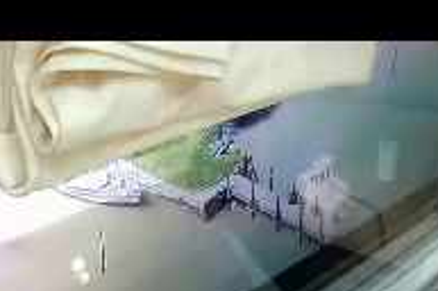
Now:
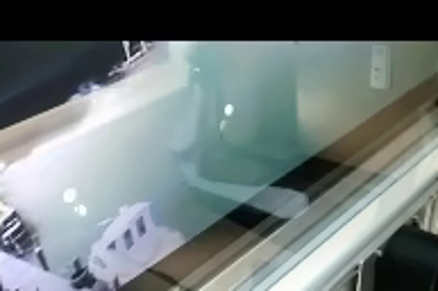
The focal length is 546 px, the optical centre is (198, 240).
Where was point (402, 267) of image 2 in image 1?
out of view
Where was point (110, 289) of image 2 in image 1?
out of view
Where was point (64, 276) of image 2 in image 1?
out of view
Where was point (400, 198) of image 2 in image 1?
out of view
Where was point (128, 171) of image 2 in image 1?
[152, 252]
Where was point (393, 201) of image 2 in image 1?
out of view
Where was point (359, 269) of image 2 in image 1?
out of view
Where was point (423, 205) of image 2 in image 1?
out of view
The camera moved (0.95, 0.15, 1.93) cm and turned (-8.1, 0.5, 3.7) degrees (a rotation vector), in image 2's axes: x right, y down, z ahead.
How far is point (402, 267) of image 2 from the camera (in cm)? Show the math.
Same point in image 1: out of view, so can't triangulate
Depth by eye ≈ 63.3 cm
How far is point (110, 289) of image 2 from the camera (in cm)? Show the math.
Same point in image 1: out of view, so can't triangulate
Depth by eye ≈ 36.8 cm
